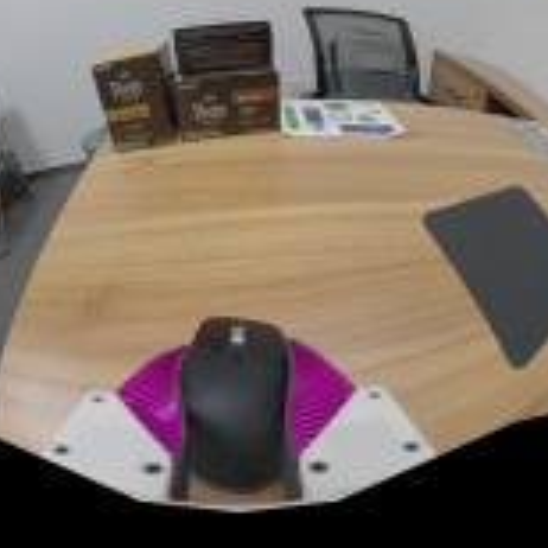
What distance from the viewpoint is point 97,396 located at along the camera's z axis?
95 millimetres

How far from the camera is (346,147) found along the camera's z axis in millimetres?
402

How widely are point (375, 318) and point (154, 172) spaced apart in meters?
0.315

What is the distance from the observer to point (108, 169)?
37.9 centimetres

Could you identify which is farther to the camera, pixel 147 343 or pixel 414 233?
pixel 414 233

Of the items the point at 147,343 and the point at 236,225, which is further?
the point at 236,225

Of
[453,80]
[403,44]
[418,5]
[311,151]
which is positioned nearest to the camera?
[311,151]

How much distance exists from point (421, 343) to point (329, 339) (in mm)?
79

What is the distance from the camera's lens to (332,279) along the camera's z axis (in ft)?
0.884

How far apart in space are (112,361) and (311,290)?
174mm

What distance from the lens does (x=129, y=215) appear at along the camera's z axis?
1.046 feet

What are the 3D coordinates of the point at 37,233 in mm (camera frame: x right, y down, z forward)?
(-1268, -178, 1316)

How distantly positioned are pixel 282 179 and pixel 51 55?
1.742m

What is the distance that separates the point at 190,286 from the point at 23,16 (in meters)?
1.949

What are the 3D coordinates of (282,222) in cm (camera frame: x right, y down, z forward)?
(0.9, -5.2, 31.1)

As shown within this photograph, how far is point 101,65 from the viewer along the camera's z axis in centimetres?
28.8

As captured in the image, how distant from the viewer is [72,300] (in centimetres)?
24.8

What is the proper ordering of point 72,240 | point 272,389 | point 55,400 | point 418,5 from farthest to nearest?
point 418,5
point 72,240
point 55,400
point 272,389

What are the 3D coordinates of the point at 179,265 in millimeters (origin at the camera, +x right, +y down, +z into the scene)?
(-86, -7, 278)

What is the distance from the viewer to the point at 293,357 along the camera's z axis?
138 millimetres

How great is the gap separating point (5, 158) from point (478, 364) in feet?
6.913

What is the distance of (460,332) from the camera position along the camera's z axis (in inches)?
9.12

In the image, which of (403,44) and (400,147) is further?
(403,44)
